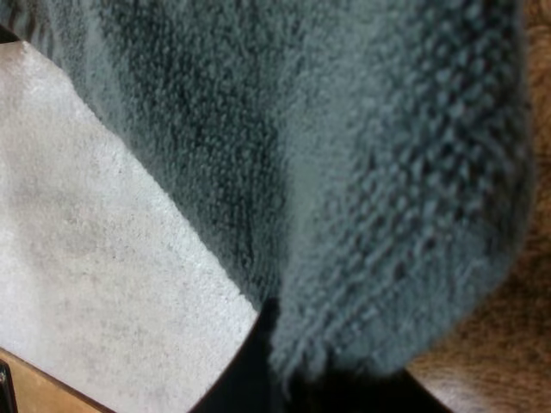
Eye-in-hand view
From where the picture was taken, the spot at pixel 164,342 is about 231 millimeters away.
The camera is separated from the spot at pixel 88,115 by 242 millimeters.
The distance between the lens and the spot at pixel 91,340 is 280 millimeters.
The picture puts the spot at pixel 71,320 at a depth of 292 millimeters.
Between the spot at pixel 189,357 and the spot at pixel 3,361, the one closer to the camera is the spot at pixel 189,357.
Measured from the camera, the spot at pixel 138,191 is 225 millimeters away.
